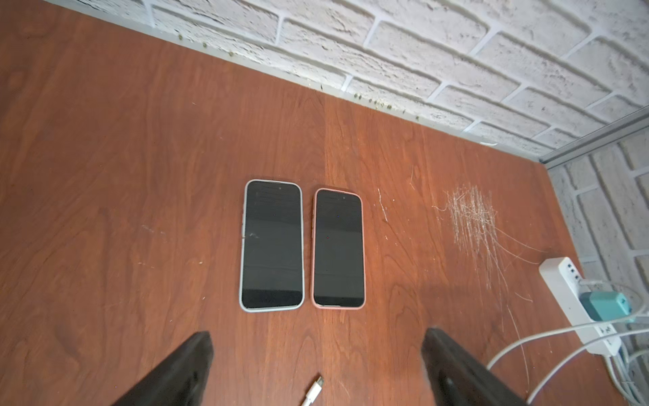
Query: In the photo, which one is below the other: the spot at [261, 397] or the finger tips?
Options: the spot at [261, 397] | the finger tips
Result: the spot at [261, 397]
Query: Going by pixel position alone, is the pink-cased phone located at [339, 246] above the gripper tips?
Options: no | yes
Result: yes
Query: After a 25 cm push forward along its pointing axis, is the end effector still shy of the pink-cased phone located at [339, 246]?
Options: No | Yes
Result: No
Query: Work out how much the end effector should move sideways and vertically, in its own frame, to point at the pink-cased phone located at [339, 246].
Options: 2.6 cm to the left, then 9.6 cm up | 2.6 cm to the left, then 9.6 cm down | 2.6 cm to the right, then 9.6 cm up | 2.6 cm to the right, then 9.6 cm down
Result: 2.6 cm to the right, then 9.6 cm down
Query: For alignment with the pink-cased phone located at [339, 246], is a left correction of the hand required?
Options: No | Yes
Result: No
